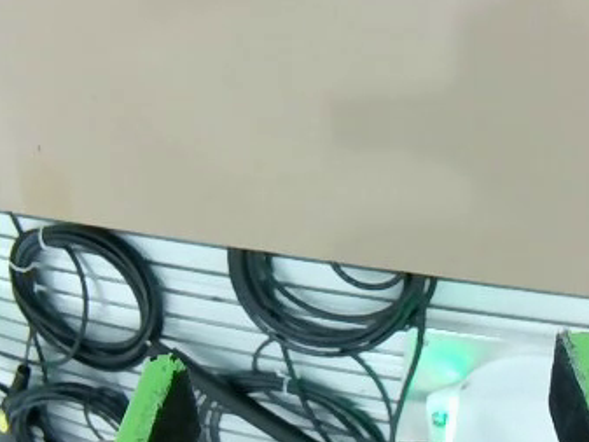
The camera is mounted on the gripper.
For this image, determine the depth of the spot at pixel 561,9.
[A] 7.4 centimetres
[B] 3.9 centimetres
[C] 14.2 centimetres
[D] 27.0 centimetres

D

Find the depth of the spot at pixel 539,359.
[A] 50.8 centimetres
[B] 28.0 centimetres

A

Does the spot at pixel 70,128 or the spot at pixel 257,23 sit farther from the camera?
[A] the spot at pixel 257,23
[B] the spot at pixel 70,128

B

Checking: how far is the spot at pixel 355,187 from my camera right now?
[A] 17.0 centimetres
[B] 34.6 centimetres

B

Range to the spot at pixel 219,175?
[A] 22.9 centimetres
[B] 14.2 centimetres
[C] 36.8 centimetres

C

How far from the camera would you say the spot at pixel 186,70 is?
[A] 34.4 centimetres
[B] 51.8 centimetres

A

